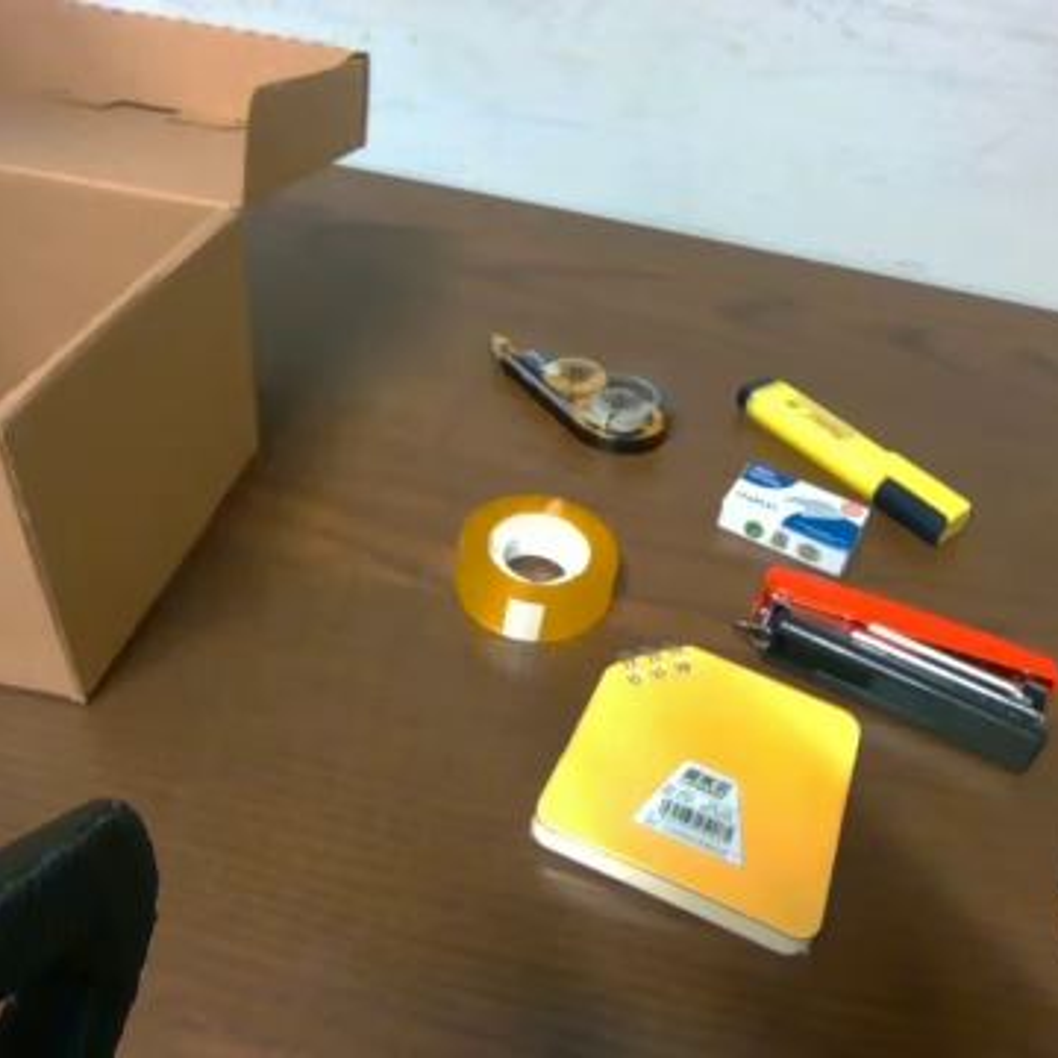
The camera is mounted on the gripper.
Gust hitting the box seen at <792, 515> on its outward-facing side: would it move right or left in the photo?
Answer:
left
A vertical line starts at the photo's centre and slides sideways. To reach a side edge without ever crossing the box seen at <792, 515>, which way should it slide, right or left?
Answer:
left
